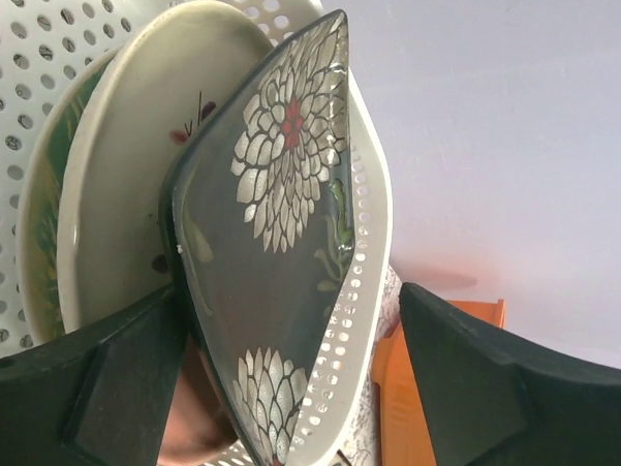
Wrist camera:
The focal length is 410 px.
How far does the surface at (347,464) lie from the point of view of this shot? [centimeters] That's 50.1 centimeters.
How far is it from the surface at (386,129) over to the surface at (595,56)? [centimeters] 16.1 centimeters or so.
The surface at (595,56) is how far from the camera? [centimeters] 26.7 centimeters from the camera.
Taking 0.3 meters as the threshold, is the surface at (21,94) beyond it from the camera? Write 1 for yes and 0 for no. 0
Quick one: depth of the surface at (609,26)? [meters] 0.247 meters or so.
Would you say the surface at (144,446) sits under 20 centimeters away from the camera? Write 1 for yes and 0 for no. 1
